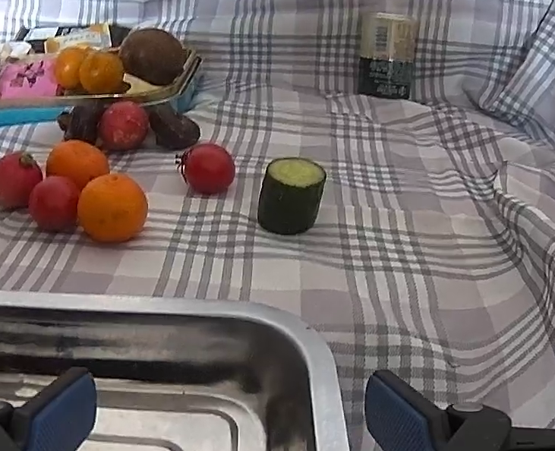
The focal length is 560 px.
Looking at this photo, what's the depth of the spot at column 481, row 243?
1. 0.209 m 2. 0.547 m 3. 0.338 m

3.

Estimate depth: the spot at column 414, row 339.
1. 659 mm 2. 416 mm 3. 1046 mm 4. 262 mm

4.

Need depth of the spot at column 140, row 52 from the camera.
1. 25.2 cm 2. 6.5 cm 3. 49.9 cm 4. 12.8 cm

3.

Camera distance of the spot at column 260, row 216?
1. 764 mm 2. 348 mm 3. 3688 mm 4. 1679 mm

2.

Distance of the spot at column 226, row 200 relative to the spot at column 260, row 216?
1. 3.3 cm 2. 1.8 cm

1.

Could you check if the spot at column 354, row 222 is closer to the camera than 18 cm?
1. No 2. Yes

1.

